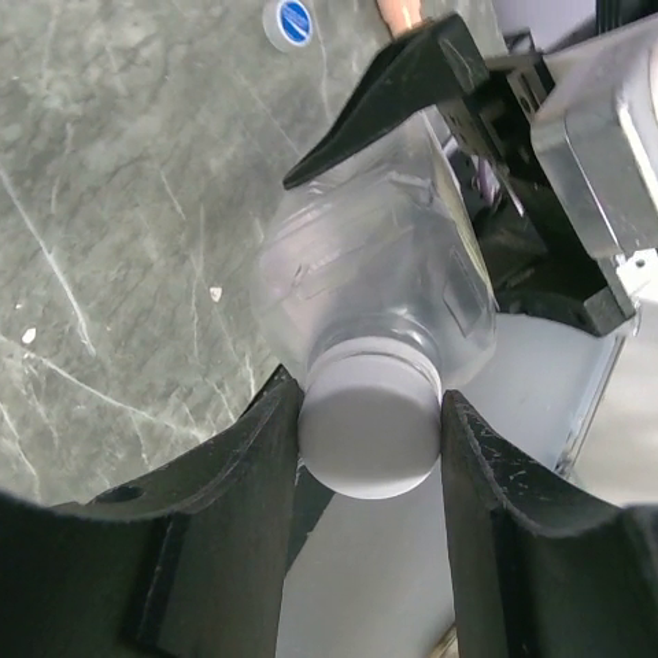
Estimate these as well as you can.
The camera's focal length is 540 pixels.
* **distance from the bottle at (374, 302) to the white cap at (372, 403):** 44 mm
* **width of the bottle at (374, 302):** 82 mm
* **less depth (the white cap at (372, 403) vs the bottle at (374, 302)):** the white cap
